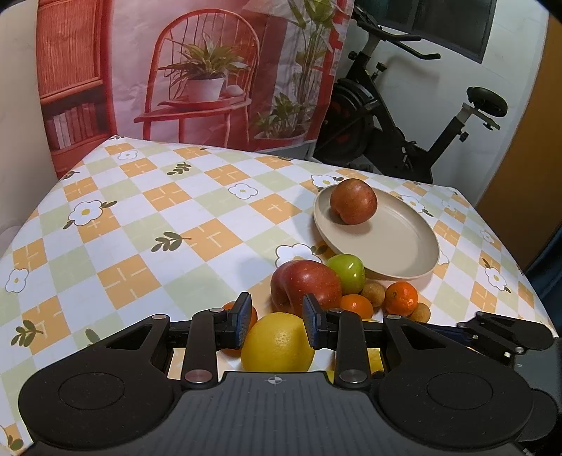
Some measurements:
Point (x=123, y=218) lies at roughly 30 centimeters from the camera.
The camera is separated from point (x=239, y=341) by 10 centimeters.
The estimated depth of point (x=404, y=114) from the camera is 127 centimeters.
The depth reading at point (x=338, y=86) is 120 centimeters.
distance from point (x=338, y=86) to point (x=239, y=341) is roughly 143 centimeters
